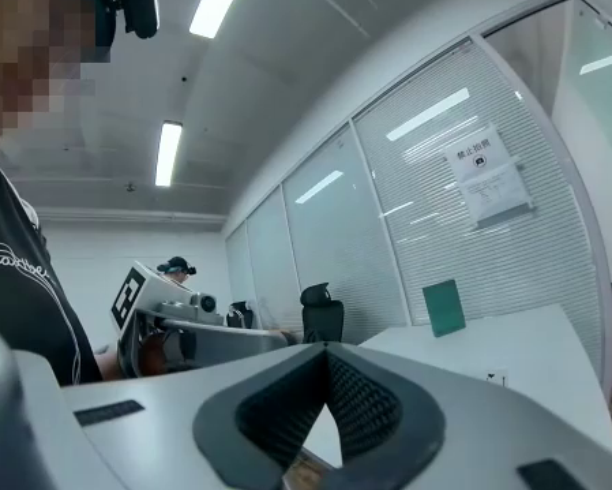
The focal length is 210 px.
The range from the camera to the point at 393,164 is 130 centimetres.
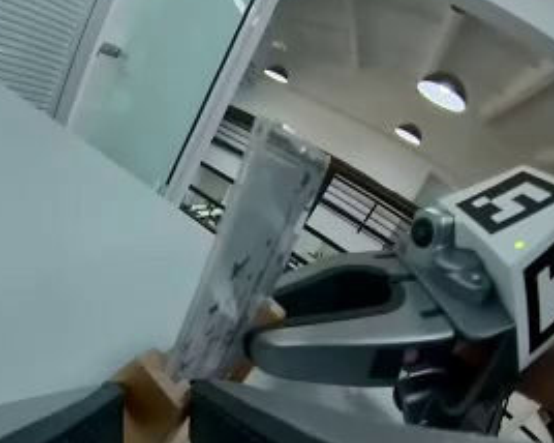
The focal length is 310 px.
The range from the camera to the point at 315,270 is 23 centimetres.
